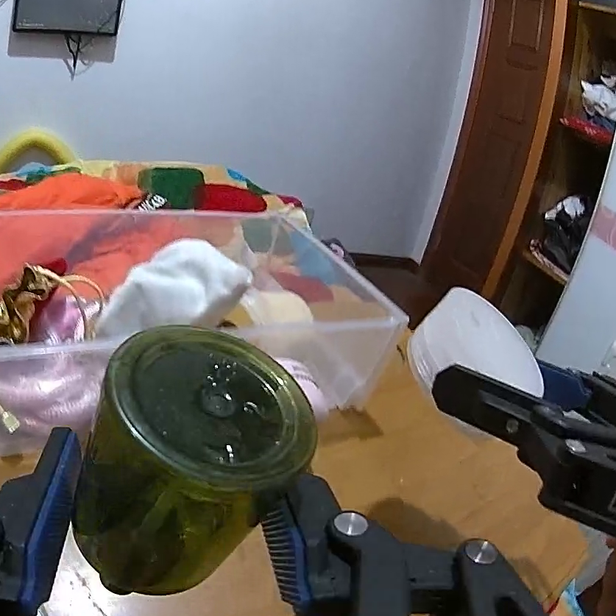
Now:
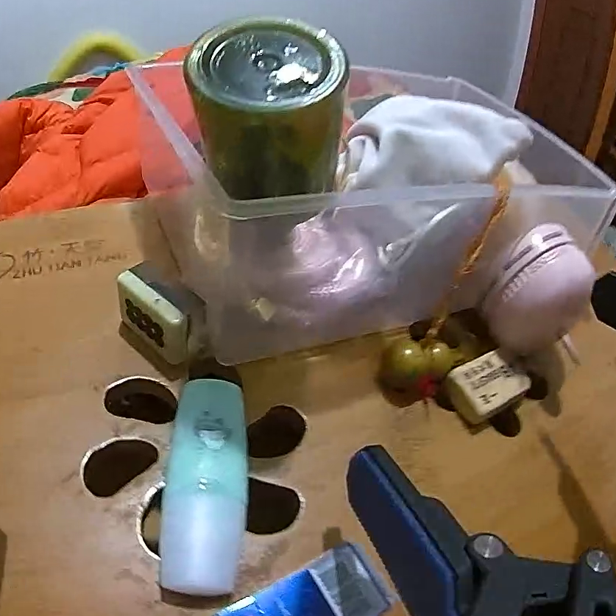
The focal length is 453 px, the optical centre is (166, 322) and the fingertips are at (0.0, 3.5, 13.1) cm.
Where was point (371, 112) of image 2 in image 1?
[154, 256]
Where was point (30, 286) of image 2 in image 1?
out of view
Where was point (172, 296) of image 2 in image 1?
out of view
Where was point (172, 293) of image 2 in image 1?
out of view
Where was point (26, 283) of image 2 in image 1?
out of view
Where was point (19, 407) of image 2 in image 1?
out of view
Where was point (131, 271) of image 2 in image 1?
out of view
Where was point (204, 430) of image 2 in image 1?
out of view
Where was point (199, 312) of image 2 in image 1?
out of view
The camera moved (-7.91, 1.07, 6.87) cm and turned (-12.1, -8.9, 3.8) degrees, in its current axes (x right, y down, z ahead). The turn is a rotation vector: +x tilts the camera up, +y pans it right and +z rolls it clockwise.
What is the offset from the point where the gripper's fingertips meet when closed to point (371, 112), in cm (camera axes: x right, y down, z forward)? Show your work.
Match in image 1: (154, 256)
Lens distortion: too large to triangulate
Estimated depth ~ 19.4 cm
Right of the camera ~ 10.3 cm
Down from the camera ~ -10.6 cm
From the fingertips = (right, down, depth) - fingertips = (10.3, -10.6, 19.4) - (0.0, 3.5, 13.1) = (10.3, -14.1, 6.3) cm
Between the fingers? no
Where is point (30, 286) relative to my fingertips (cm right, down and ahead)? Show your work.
Match in image 1: out of view, so can't triangulate
Estimated depth ~ 20.3 cm
Right of the camera ~ -6.3 cm
Down from the camera ~ -1.7 cm
From the fingertips = (right, down, depth) - fingertips = (-6.3, -1.7, 20.3) - (0.0, 3.5, 13.1) = (-6.3, -5.2, 7.2) cm
Between the fingers? no
